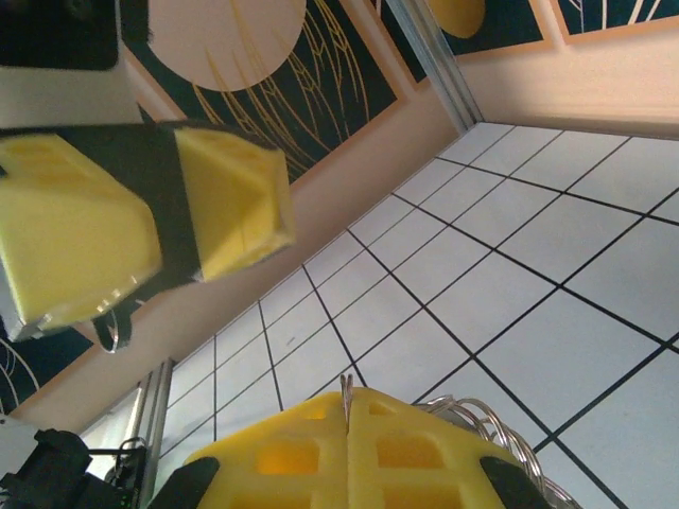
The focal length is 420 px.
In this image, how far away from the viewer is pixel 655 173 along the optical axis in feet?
1.32

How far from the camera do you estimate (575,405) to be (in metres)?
0.29

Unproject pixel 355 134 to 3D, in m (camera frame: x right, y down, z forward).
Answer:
(0.030, -0.222, 0.746)

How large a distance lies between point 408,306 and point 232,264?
0.36 m

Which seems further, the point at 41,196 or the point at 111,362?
the point at 111,362

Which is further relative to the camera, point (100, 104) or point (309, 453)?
point (100, 104)

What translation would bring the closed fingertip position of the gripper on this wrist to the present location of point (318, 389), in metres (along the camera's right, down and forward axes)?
(-0.025, 0.112, 0.376)

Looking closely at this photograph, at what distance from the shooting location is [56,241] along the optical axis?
0.300 feet

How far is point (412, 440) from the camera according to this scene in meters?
0.07

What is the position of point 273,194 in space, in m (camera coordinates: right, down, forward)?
(-0.019, -0.018, 0.118)

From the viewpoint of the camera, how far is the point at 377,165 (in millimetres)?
772

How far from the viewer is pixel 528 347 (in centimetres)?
34.8

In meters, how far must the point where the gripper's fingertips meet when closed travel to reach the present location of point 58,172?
0.09

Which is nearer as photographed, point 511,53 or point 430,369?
point 430,369

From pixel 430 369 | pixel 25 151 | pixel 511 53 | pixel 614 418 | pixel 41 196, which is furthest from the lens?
pixel 511 53

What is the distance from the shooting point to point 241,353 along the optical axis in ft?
2.09

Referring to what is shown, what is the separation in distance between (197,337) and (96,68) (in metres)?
0.70

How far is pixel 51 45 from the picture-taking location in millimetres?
138

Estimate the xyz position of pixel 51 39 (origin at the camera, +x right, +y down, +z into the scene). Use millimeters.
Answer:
(-95, -73, 138)

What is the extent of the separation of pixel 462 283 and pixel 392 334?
94 millimetres

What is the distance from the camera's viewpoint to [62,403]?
77.2cm

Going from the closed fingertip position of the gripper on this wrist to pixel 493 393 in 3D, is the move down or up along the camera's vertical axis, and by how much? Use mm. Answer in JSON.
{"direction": "down", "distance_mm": 75}

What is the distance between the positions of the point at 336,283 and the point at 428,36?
1.461 feet

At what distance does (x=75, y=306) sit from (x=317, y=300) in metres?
0.53

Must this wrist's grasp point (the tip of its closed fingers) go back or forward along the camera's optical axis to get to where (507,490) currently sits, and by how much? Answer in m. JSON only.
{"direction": "back", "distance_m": 0.038}

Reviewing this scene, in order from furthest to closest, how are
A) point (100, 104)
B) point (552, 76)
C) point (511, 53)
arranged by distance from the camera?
point (511, 53) → point (552, 76) → point (100, 104)

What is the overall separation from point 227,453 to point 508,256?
1.404 ft
